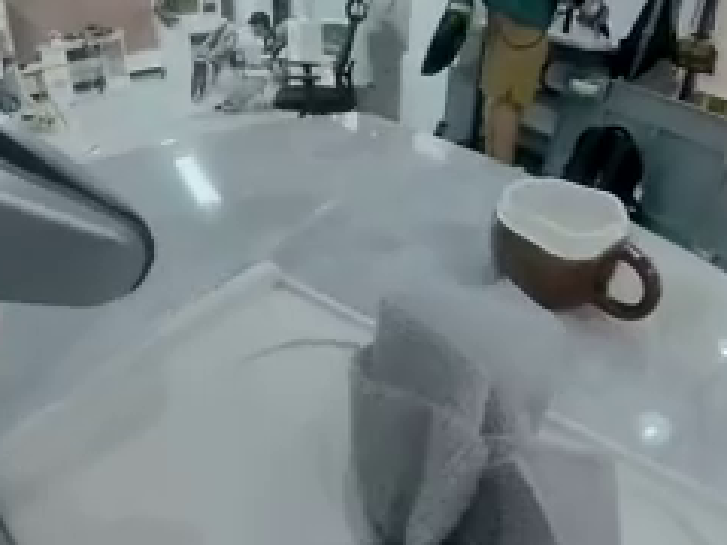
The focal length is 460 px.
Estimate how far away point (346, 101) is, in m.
3.171
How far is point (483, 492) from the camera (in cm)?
10.1
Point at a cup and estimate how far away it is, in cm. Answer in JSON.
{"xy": [561, 237], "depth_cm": 28.2}
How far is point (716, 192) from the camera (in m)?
1.644
